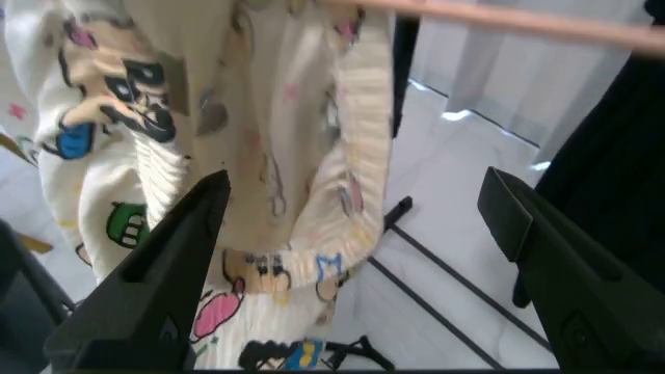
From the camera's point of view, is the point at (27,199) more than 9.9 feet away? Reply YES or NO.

NO

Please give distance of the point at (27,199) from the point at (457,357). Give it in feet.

5.2 feet

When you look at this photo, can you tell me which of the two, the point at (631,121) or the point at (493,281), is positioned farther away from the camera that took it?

the point at (493,281)

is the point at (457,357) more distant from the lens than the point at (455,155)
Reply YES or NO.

NO

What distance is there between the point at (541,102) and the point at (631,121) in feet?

3.2 feet

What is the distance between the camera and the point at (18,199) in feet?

4.1 feet

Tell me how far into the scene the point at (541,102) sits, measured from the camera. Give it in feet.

4.1 feet

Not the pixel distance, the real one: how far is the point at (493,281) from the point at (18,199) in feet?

5.6 feet

